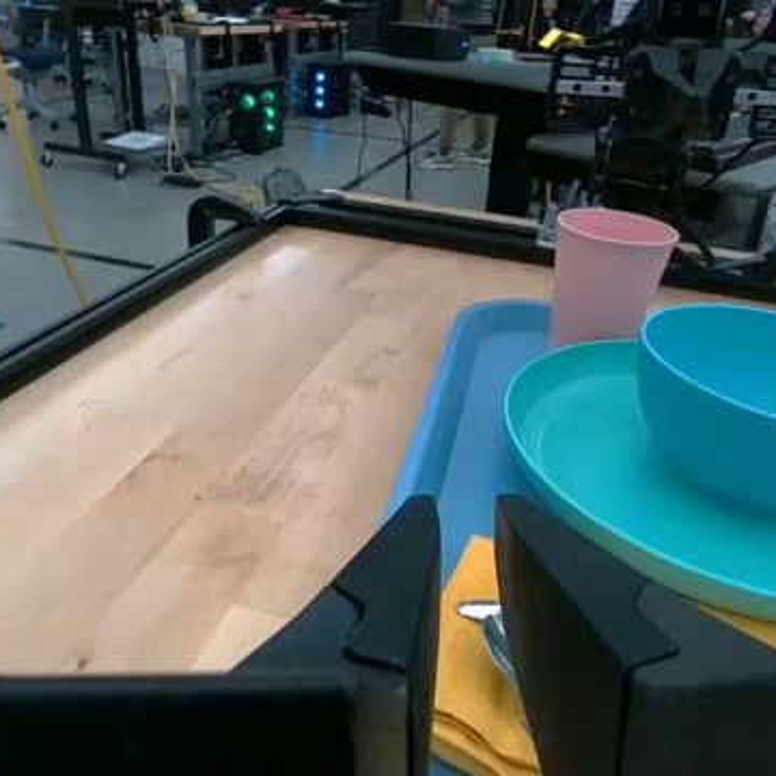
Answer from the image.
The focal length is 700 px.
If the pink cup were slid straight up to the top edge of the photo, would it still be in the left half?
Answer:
no
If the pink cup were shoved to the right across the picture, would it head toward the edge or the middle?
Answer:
the edge
